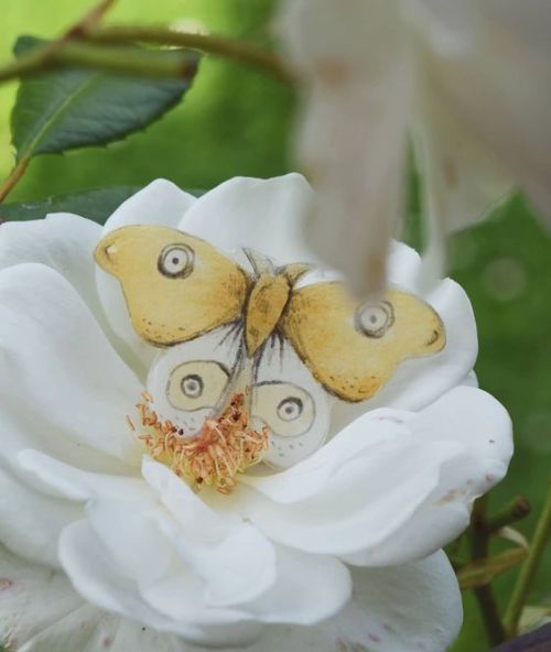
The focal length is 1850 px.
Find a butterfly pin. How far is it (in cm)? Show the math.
Location: (260, 335)
Endpoints: (98, 262), (435, 351)
Size in the image = sqrt((435 - 98)^2 + (351 - 262)^2) = 349 px
Actual size: about 5.2 cm
Depth = focal length * actual size / size in the image = 1850 * 5.2 / 349 = 27.6 cm
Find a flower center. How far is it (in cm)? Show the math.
Location: (205, 446)
Endpoints: (130, 426), (263, 453)
Size in the image = sqrt((263 - 130)^2 + (453 - 426)^2) = 136 px
Actual size: about 2.1 cm
Depth = focal length * actual size / size in the image = 1850 * 2.1 / 136 = 28.6 cm
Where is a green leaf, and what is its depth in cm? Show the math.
Location: (86, 107)
Endpoints: (11, 118), (190, 85)
Size in the image = sqrt((190 - 11)^2 + (118 - 85)^2) = 182 px
Actual size: about 3.3 cm
Depth = focal length * actual size / size in the image = 1850 * 3.3 / 182 = 33.5 cm
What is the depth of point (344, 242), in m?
0.181
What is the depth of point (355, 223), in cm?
18.1
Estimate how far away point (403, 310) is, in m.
0.274
